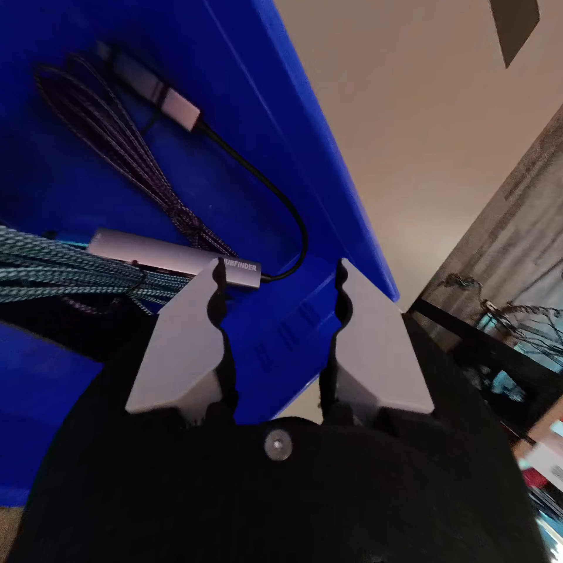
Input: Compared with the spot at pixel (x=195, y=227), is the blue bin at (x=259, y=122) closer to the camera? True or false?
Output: true
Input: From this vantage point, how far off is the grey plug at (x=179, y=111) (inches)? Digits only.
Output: 5.3
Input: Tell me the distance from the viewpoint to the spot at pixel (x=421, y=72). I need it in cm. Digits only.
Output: 20.3
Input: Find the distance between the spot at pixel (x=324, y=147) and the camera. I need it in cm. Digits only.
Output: 9.8
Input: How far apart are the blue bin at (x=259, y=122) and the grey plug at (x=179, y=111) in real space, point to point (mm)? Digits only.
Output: 54
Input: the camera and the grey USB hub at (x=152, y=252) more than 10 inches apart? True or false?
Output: false
